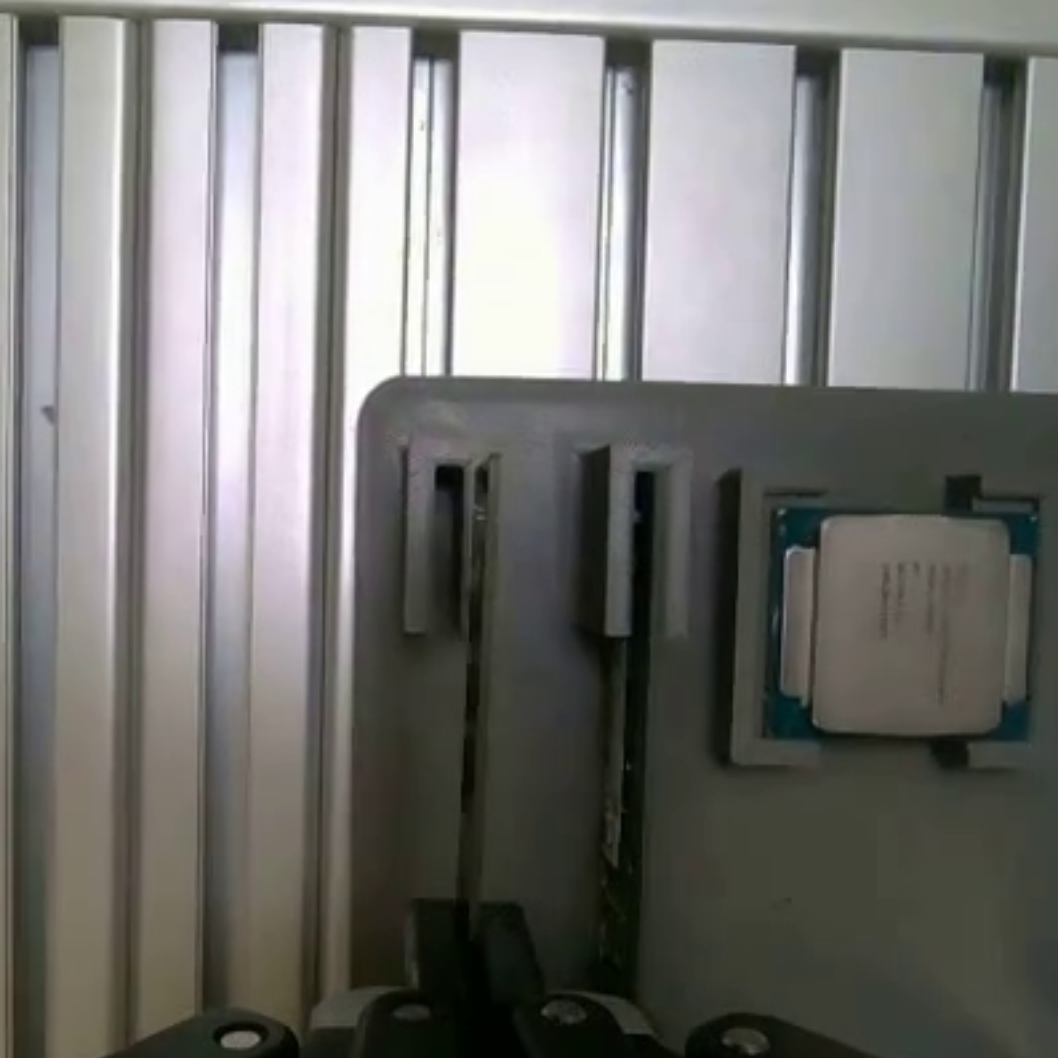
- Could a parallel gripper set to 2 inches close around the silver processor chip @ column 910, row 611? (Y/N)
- Y
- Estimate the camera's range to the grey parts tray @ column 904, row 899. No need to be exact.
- ~8 inches
